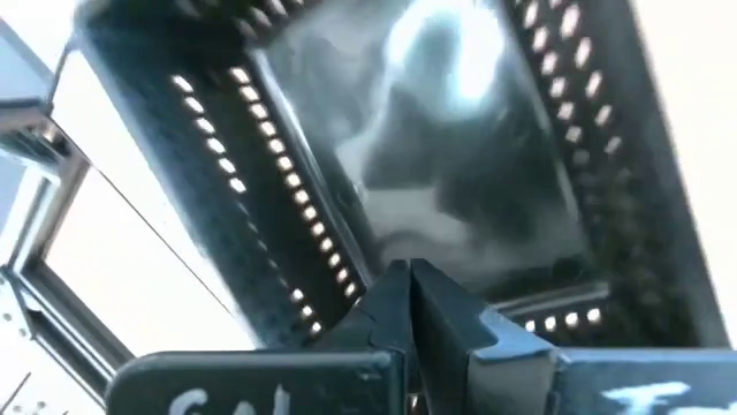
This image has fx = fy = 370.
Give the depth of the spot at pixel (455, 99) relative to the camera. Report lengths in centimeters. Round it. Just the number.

14

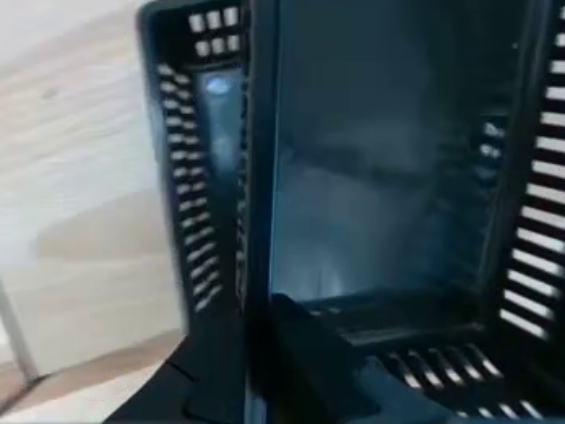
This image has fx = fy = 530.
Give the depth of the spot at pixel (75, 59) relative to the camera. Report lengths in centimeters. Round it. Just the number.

25

